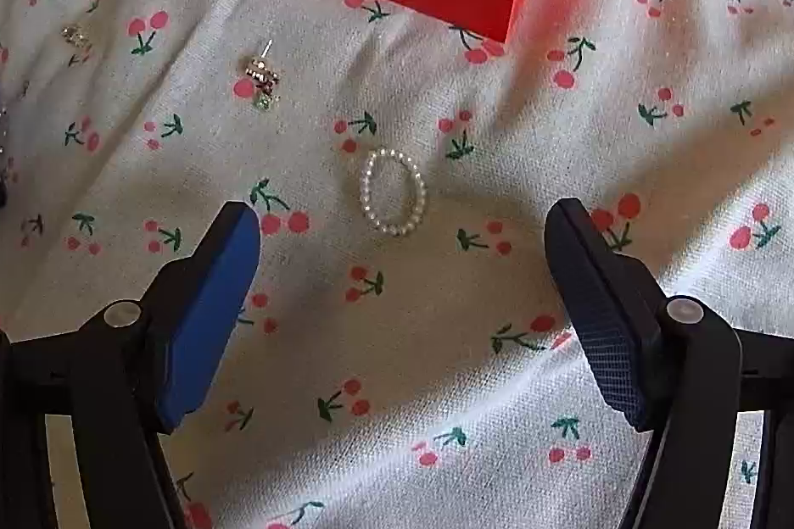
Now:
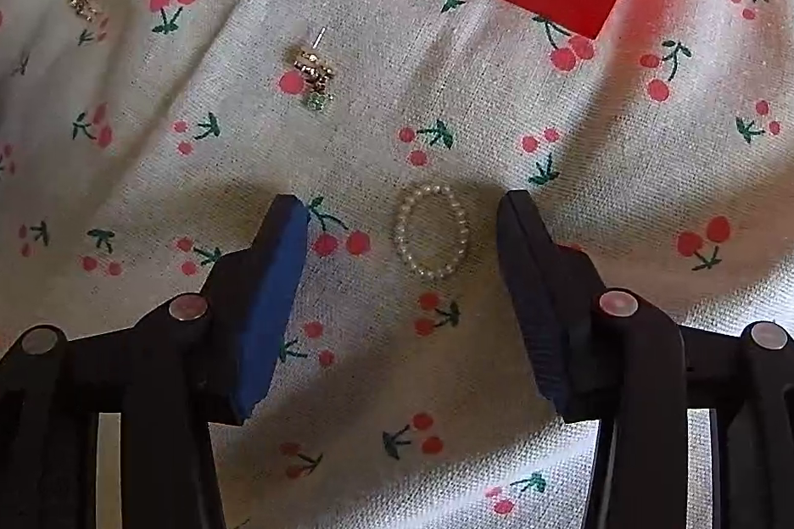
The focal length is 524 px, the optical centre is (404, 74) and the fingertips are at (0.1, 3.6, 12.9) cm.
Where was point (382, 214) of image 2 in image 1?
[319, 195]
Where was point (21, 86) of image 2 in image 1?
[23, 106]
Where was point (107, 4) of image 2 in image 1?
[91, 31]
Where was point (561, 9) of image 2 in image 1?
[471, 18]
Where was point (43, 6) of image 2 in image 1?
[40, 38]
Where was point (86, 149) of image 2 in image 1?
[75, 153]
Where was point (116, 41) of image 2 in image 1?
[99, 61]
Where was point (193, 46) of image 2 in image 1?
[163, 61]
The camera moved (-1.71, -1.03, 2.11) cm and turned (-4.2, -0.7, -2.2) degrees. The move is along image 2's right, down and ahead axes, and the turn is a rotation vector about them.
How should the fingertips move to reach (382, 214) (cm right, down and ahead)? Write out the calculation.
In image 1: (319, 195)
Lens distortion: small
Without the rotation = (319, 195) rotated by (4.2, 0.7, 2.2) degrees = (323, 152)
Disparity in y = 152 - 214 = -62 px
Pixels from centre = 152 - 74 = 78 px
Depth = (focal length × move down - pixels from centre × move ahead) / disparity = (524 × (-1.03) - 78 × 2.11) / (-62) = (-539.72 - 164.58) / (-62) = -704.3 / (-62) = 11.4 cm
Right of the camera = (x - centre x) × depth / focal length = (382 - 404) × 11.4 / 524 = -0.5 cm
Down from the camera = (y - centre y) × depth / focal length = (214 - 74) × 11.4 / 524 = 3.0 cm
From the fingertips = (right, down, depth) - fingertips = (-0.5, 3.0, 11.4) - (0.1, 3.6, 12.9) = (-0.6, -0.6, -1.5) cm
Between the fingers? yes
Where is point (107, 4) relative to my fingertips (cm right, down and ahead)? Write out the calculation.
In image 1: (91, 31)
Lens distortion: noticeable, but triangulation still works here
Without the rotation = (91, 31) rotated by (4.2, 0.7, 2.2) degrees = (99, -19)
Disparity in y = -19 - 4 = -23 px
Pixels from centre = -19 - 74 = -93 px
Depth = (focal length × move down - pixels from centre × move ahead) / disparity = (524 × (-1.03) - (-93) × 2.11) / (-23) = (-539.72 - (-196.23)) / (-23) = -343.49 / (-23) = 14.9 cm
Right of the camera ≈ -9.6 cm
Down from the camera ≈ -2.3 cm
From the fingertips = (right, down, depth) - fingertips = (-9.6, -2.3, 14.9) - (0.1, 3.6, 12.9) = (-9.7, -5.9, 2.0) cm
Between the fingers? no
